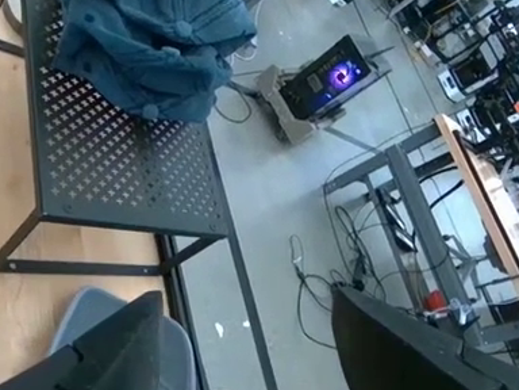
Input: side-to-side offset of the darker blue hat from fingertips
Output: 61 mm left
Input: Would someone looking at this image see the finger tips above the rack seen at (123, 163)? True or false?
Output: False
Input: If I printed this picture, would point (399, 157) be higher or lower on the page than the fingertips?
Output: Higher
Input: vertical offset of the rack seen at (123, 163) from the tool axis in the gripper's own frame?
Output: 34 mm down
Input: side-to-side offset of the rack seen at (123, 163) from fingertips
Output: 93 mm left
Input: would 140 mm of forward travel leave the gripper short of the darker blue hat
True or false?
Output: True
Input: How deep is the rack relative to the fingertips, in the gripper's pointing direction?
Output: 336 mm
